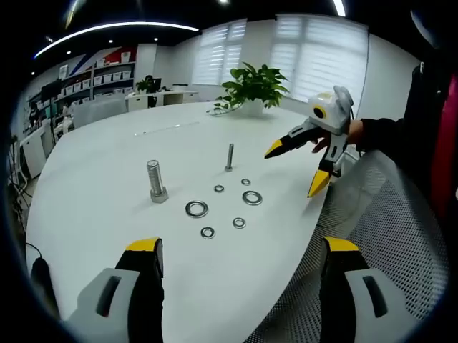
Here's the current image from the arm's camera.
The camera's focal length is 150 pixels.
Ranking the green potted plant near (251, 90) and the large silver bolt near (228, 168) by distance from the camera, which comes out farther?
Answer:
From the camera's viewpoint, the farther of the green potted plant near (251, 90) and the large silver bolt near (228, 168) is the green potted plant.
